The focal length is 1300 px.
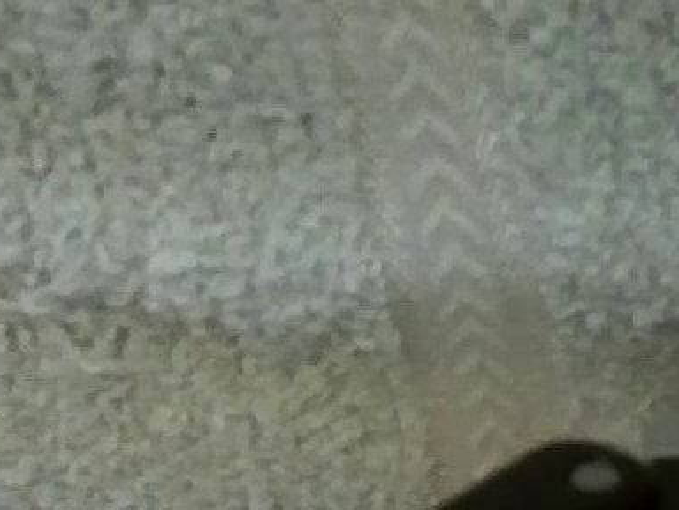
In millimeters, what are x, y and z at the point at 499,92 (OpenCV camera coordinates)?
(19, -19, 151)

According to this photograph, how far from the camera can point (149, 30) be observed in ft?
0.493

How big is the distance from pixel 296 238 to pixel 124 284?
0.071ft

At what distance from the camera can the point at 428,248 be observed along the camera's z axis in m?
0.161

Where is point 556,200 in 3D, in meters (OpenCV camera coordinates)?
(0.027, -0.007, 0.157)

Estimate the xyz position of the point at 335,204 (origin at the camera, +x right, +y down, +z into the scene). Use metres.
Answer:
(0.000, -0.006, 0.159)

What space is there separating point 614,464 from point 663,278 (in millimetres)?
48

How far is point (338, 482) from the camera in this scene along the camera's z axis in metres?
0.179

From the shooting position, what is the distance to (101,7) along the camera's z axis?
5.88 inches

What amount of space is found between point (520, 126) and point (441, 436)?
0.046 metres

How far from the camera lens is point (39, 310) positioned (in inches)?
6.62

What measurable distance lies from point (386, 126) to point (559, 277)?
0.097 ft

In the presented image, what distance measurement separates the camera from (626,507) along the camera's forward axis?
114 millimetres

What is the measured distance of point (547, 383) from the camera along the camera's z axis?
17.0cm

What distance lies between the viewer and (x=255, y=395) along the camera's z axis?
0.173 m

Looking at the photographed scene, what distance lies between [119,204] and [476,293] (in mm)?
44

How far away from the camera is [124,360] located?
0.171 metres

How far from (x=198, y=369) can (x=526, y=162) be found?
0.165ft
